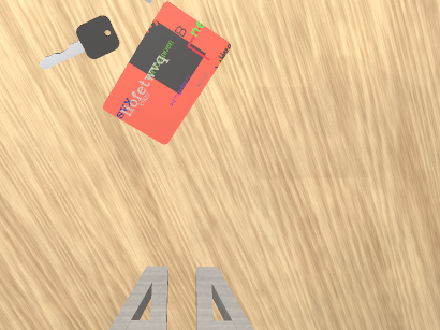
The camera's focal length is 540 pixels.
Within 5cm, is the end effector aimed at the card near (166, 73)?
No
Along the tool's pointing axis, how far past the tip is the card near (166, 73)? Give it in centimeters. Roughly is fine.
24cm more.
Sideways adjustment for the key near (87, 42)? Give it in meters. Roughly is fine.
Probably 0.07m left.
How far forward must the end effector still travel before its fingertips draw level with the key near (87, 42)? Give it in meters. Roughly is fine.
The key near (87, 42) is 0.24m ahead.
